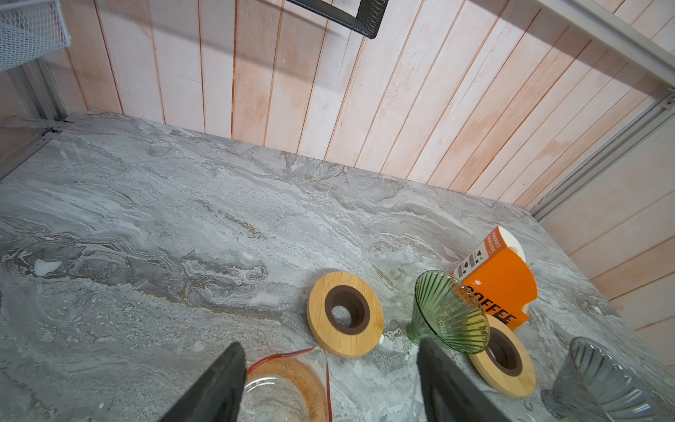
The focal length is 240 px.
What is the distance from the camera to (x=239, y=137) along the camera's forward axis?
0.50m

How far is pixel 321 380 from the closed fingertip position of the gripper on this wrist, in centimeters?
20.1

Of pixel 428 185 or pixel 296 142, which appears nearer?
pixel 296 142

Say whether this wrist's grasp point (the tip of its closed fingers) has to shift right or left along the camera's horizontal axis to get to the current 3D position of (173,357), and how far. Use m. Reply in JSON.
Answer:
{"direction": "left", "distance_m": 0.154}

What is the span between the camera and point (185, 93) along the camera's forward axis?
0.43m

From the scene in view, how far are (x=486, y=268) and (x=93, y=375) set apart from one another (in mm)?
477

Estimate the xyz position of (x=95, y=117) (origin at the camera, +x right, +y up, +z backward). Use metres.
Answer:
(-0.411, 0.164, -0.414)

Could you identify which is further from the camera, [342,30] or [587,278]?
[587,278]

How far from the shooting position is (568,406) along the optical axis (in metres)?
0.31

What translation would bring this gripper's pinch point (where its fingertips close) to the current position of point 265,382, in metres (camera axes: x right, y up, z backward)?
(-0.066, -0.108, -0.149)

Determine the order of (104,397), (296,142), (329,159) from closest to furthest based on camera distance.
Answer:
1. (104,397)
2. (296,142)
3. (329,159)

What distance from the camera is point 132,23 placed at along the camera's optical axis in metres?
0.36

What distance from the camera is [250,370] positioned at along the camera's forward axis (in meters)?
0.24

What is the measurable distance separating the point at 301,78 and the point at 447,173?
1.410ft

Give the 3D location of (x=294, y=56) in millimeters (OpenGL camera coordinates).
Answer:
(-63, 263, -414)

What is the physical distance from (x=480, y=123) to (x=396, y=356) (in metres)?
0.51

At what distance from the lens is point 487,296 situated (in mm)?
379

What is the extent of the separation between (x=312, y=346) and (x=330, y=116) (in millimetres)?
399

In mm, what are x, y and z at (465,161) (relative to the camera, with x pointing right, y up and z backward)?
(347, 134, -608)

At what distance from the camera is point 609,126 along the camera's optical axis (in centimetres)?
58.6

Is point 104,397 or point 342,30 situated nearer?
point 104,397

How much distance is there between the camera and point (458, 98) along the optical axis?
0.50 metres

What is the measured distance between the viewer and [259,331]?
27.4 centimetres

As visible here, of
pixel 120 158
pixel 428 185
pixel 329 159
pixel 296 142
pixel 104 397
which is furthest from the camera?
pixel 428 185

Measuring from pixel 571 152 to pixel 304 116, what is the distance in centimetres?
71.1

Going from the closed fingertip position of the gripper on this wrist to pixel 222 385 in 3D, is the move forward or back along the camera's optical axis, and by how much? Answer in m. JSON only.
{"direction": "back", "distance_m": 0.020}

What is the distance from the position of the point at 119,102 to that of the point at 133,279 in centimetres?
34.2
